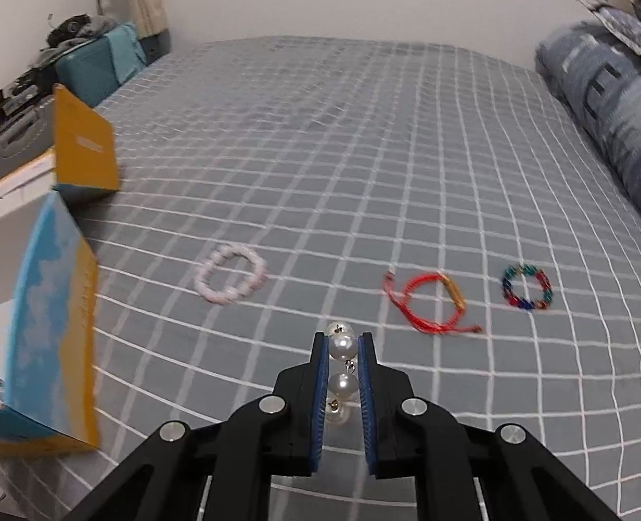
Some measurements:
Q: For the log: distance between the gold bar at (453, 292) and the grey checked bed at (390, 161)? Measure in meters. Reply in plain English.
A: The real-world distance between the gold bar at (453, 292) and the grey checked bed at (390, 161) is approximately 0.265 meters.
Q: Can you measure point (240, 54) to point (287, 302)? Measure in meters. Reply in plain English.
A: Point (240, 54) and point (287, 302) are 0.954 meters apart.
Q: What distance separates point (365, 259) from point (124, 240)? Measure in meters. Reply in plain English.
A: The distance from point (365, 259) to point (124, 240) is 0.304 meters.
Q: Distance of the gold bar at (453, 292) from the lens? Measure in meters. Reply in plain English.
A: The distance from the camera to the gold bar at (453, 292) is 0.284 meters.
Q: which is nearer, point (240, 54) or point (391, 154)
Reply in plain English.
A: Of point (240, 54) and point (391, 154), the camera is closer to point (391, 154).
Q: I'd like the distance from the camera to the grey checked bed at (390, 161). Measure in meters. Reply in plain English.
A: Relative to the camera, the grey checked bed at (390, 161) sits at a depth of 0.472 meters.
